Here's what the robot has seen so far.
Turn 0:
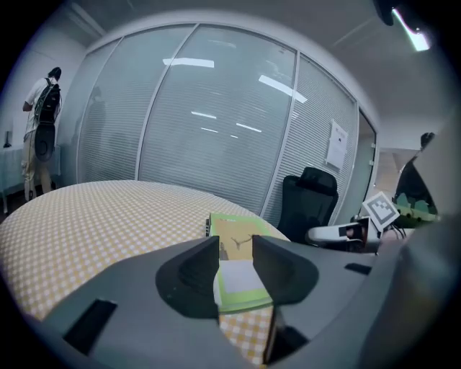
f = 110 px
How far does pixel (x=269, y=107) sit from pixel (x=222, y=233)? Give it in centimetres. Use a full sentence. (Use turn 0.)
The 3D distance between pixel (x=222, y=233) and pixel (x=269, y=107) comes to 93.3 centimetres.
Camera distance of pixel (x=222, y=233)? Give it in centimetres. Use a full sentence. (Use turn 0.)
The depth of pixel (x=222, y=233) is 23.3 centimetres.
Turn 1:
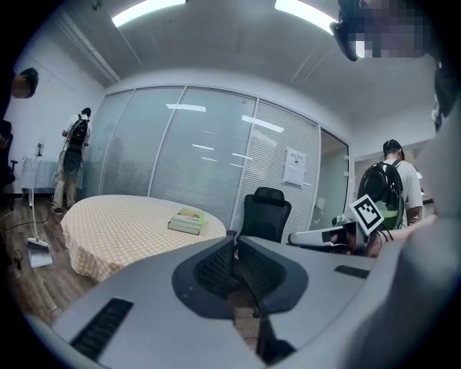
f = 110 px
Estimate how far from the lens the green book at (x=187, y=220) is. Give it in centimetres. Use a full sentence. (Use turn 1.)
Relative to the camera, the green book at (x=187, y=220) sits at a depth of 51.8 centimetres.
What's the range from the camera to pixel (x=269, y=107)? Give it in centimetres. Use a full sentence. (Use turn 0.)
The distance from the camera to pixel (x=269, y=107) is 73.6 centimetres.
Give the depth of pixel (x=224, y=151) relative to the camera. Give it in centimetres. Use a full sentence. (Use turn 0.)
From where the picture was taken, pixel (x=224, y=151) is about 77.5 centimetres away.
